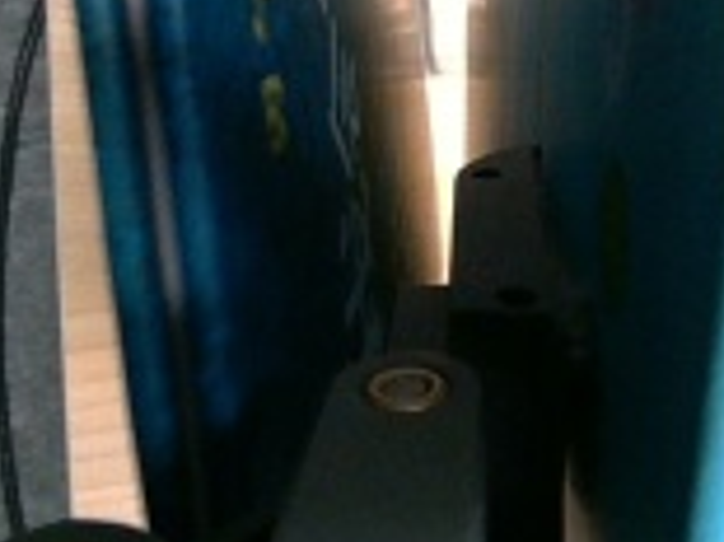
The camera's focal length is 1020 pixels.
**Which lies at the greater depth: point 35,156 or the point at 684,128?**
point 35,156

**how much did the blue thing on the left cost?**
Can't tell its price from the photo.

**Does point 44,95 fall at a range of less than 40 centimetres from the camera? (Y/N)**
N

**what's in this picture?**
A blurry close-up of dark gripper-like parts between two blue surfaces, with pale wood and a bright gap behind them.

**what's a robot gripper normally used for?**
grasping and moving objects

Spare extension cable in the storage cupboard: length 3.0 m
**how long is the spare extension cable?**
3.0 m

**i need the depth for point 67,282**
approximately 33.8 centimetres

